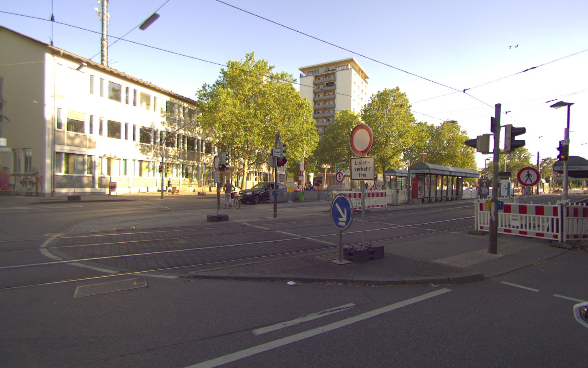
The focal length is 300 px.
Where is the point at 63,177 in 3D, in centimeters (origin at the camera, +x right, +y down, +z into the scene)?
(-2081, -73, 2696)

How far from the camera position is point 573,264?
605 centimetres

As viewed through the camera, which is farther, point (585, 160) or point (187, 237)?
point (585, 160)

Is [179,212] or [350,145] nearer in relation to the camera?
[350,145]

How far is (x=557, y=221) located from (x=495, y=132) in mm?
4764

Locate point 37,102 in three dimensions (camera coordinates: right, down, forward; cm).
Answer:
(-2204, -680, 2565)

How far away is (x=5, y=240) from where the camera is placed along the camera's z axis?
749cm

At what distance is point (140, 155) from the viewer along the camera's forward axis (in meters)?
34.3

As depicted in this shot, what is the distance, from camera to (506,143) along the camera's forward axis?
6.75 metres

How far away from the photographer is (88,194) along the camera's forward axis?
84.9 feet

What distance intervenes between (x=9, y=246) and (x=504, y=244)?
39.4 feet

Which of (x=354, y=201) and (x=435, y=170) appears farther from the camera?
(x=435, y=170)

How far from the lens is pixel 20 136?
1050 inches

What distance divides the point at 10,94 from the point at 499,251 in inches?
1483

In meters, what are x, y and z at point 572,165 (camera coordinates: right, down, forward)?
(15.08, -1.10, 16.47)

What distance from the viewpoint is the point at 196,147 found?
43.3 meters

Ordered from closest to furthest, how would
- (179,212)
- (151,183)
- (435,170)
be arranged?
(179,212) < (435,170) < (151,183)

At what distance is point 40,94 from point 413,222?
3078 cm

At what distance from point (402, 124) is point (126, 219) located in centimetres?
5174

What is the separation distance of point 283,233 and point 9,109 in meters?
32.2

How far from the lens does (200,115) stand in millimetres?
31828

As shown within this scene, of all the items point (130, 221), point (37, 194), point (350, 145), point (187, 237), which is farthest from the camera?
point (37, 194)

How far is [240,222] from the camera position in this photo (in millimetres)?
11353
